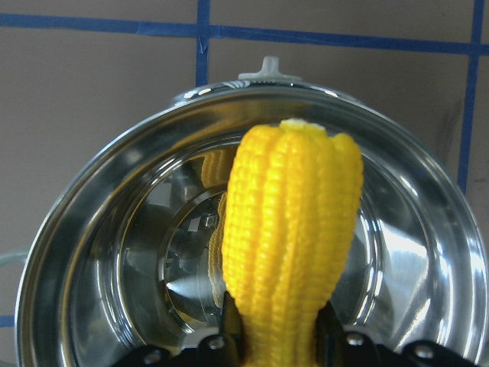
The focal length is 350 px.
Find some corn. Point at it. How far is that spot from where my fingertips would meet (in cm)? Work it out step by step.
Where the fingertips would meet: at (273, 311), depth ≈ 16.0 cm
Corn: at (296, 180), depth ≈ 12.5 cm
Ahead = object depth - fingertip depth = 12.5 - 16.0 = -3.5 cm
Right of the fingertips ≈ 0.5 cm
Down from the fingertips ≈ -5.9 cm
Distance = √(ahead² + right² + down²) = √((-3.5)² + 0.5² + (-5.9)²) = 6.9 cm
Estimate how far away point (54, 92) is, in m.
0.27
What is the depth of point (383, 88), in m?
0.31
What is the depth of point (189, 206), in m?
0.25
